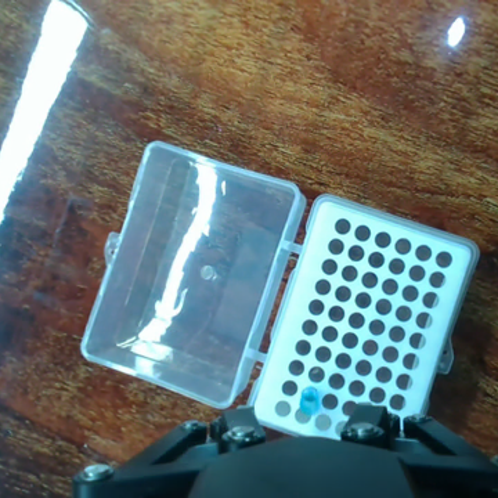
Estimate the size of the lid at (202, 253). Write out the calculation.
True span ≈ 12.8 cm
Opposite edges: (161, 385), (230, 166)
Span in the image = sqrt((230 - 161)^2 + (385 - 166)^2) = 230 px
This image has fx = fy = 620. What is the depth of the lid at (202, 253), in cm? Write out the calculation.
Depth = focal length * true span / span in the image = 620 * 12.8 / 230 = 34.5 cm
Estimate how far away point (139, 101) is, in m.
0.366
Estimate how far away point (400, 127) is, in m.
0.364
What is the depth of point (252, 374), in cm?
33.8
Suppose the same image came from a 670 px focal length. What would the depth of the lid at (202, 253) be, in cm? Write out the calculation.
Depth = focal length * true span / span in the image = 670 * 12.8 / 230 = 37.3 cm
